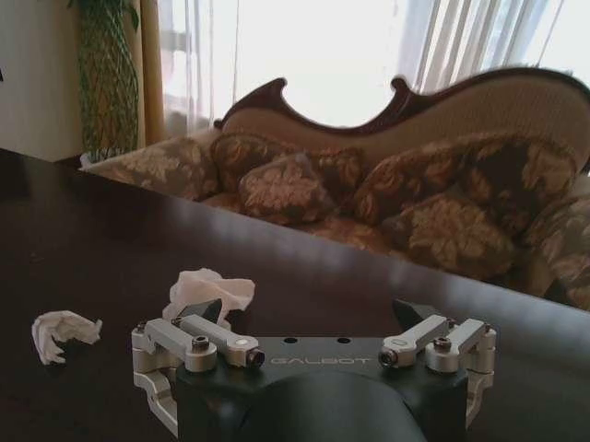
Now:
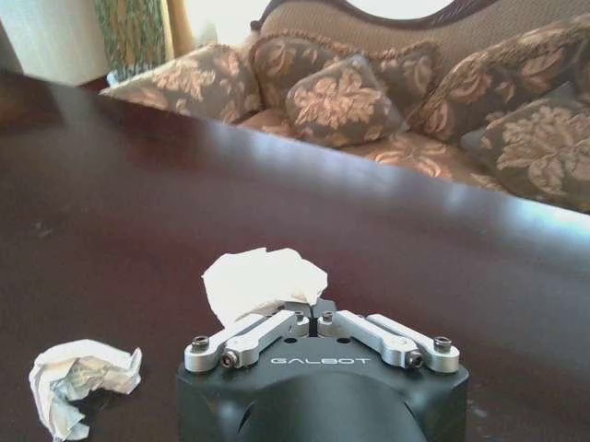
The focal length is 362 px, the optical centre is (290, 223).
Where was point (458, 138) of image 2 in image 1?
[380, 222]
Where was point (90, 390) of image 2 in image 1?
[68, 339]
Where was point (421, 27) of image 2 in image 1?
[352, 134]
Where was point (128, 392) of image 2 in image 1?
[91, 343]
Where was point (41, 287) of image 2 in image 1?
[35, 289]
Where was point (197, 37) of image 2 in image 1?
[167, 130]
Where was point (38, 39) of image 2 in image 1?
[19, 121]
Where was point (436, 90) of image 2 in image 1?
[362, 183]
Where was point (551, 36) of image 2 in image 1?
[443, 149]
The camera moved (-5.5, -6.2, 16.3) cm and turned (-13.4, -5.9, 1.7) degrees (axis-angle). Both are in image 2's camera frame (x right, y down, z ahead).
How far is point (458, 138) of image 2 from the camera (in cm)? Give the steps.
Same point in image 1: (380, 222)
Lens distortion: small
Corrected for the turn = (380, 222) rotated by (13.4, 5.9, -1.7) degrees = (423, 131)
Disparity in x = 423 - 458 = -35 px
Pixels from centre = 423 - 290 = 133 px
Depth = (focal length * move right - pixels from centre * move ahead) / disparity = (362 * (-5.5) - 133 * 16.3) / (-35) = (-1991 - 2167.9) / (-35) = -4158.9 / (-35) = 118.8 cm
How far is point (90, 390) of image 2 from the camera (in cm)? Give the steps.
Same point in image 1: (68, 339)
Lens distortion: small
Corrected for the turn = (68, 339) rotated by (13.4, 5.9, -1.7) degrees = (127, 252)
Disparity in y = 252 - 390 = -138 px
Pixels from centre = 252 - 223 = 29 px
Depth = (focal length * move down - pixels from centre * move ahead) / disparity = (362 * (-6.2) - 29 * 16.3) / (-138) = (-2244.4 - 472.7) / (-138) = -2717.1 / (-138) = 19.7 cm
